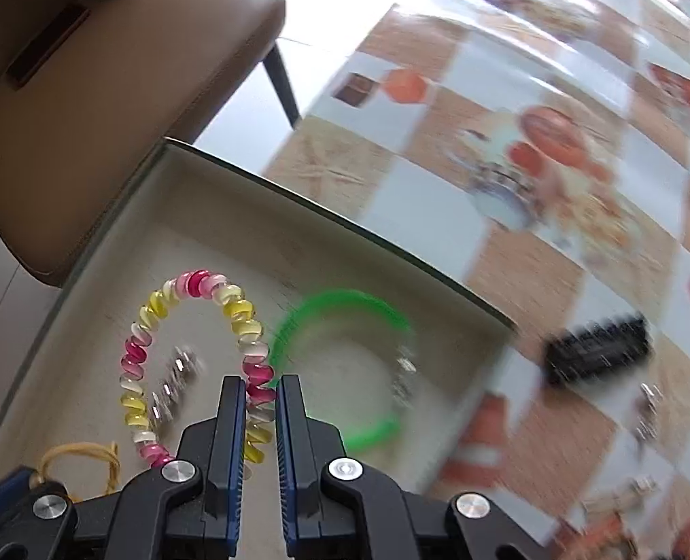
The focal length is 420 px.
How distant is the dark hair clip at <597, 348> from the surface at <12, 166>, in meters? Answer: 0.637m
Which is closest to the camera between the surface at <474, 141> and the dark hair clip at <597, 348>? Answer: the dark hair clip at <597, 348>
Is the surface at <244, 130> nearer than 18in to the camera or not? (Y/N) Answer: N
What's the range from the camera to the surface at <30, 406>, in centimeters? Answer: 19.7cm
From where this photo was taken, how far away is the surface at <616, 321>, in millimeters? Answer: 211mm
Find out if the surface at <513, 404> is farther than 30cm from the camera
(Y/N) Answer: N
